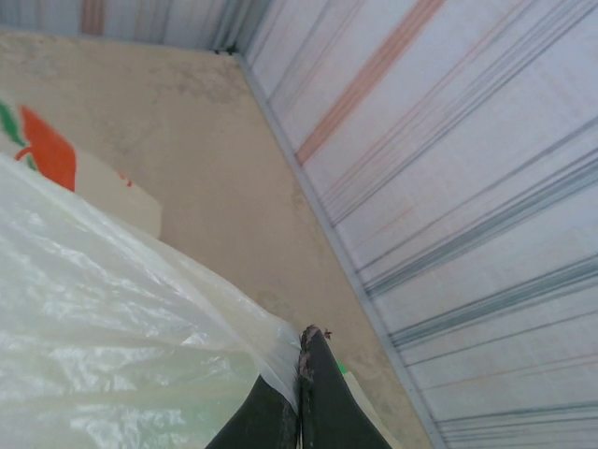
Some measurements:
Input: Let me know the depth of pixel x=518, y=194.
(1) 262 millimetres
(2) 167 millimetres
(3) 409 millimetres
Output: (3) 409 millimetres
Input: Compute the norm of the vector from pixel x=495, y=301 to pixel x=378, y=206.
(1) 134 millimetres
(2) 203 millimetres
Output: (2) 203 millimetres
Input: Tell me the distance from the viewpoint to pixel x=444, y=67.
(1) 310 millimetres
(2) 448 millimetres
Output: (2) 448 millimetres
